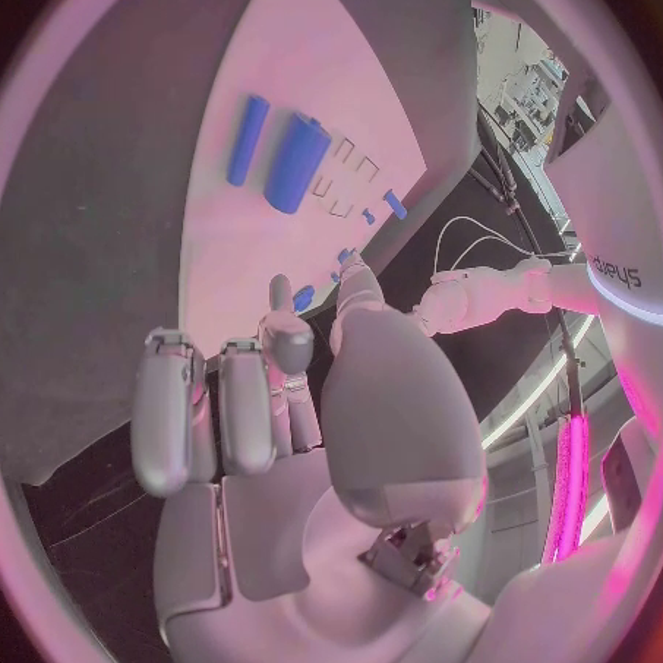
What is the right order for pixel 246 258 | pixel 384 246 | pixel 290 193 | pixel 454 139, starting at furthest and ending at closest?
pixel 384 246 → pixel 454 139 → pixel 246 258 → pixel 290 193

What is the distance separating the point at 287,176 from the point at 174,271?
0.403 ft

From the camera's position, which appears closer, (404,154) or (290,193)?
(290,193)

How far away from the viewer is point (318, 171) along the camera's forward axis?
168 mm

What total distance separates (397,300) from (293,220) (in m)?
0.730

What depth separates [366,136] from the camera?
175 millimetres

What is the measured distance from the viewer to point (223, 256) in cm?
17.7

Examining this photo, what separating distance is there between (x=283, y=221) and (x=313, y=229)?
6.2 centimetres

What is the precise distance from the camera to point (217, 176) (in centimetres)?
11.1

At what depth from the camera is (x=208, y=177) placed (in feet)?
0.352

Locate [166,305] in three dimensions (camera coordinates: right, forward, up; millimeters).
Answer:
(-172, 161, 23)

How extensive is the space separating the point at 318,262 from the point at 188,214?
24.9 centimetres

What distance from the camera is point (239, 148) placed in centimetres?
9.9

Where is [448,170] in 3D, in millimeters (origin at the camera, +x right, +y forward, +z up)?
(320, 416, 349)

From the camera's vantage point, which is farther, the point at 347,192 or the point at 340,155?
the point at 347,192

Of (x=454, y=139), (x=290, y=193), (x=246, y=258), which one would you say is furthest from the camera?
(x=454, y=139)

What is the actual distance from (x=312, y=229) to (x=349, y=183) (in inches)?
2.76

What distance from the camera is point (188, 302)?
0.601 feet

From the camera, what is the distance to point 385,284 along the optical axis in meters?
0.878

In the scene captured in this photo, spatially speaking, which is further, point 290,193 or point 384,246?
point 384,246

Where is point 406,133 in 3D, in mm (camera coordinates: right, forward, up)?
(104, 208, 215)

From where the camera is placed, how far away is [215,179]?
113 millimetres
